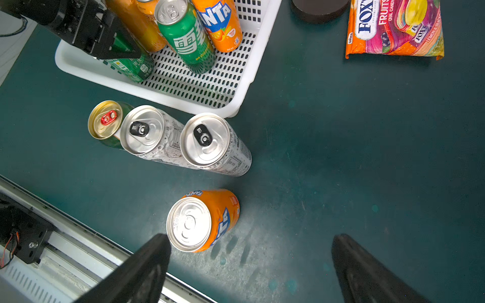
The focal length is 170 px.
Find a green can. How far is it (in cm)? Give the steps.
Pixel: (182, 30)
Endpoints: (168, 42), (202, 26)
Span in the image = √((202 - 168)² + (42 - 26)²) = 38 px
Actual span ≈ 6.2 cm
Depth = focal length × actual span / span in the image = 170 × 6.2 / 38 = 27.7 cm
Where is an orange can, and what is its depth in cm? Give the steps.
Pixel: (204, 213)
Endpoints: (183, 197), (219, 237)
Span in the image = √((219 - 183)² + (237 - 197)²) = 54 px
Actual span ≈ 6.2 cm
Depth = focal length × actual span / span in the image = 170 × 6.2 / 54 = 19.5 cm
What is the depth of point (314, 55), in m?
0.344
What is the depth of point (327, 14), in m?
0.336
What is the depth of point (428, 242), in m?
0.251
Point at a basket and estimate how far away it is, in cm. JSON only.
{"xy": [213, 92], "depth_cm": 35.4}
